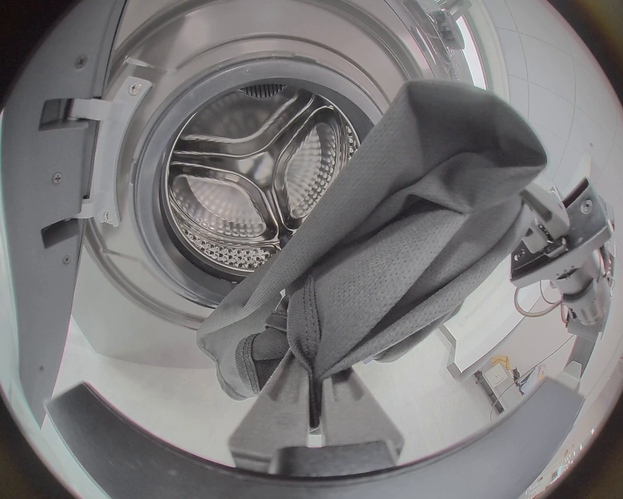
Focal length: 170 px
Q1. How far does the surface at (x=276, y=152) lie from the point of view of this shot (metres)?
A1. Approximately 0.373 metres

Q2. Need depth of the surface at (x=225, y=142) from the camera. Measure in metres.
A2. Approximately 0.315 metres

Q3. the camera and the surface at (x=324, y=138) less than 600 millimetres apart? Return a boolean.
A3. True

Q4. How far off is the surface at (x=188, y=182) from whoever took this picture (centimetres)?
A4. Approximately 34.1 centimetres

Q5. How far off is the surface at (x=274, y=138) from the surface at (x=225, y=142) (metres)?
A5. Approximately 0.113 metres

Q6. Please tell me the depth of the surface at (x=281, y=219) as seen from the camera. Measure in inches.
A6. Approximately 20.4 inches

